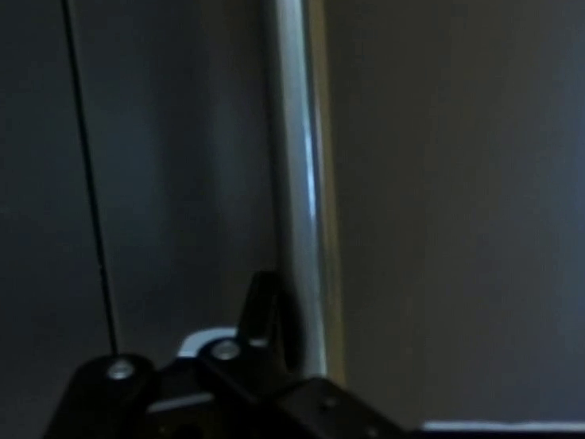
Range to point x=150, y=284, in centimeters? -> 14.7
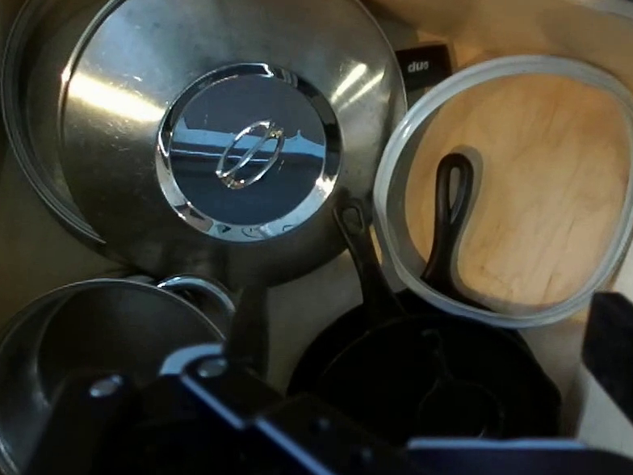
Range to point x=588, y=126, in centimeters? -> 34.2
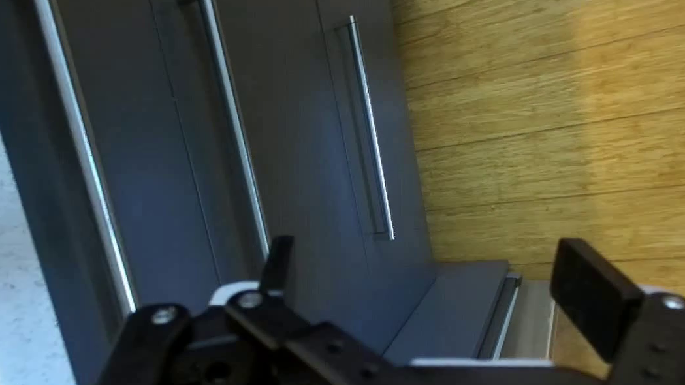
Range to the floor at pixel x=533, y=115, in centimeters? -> 95.2
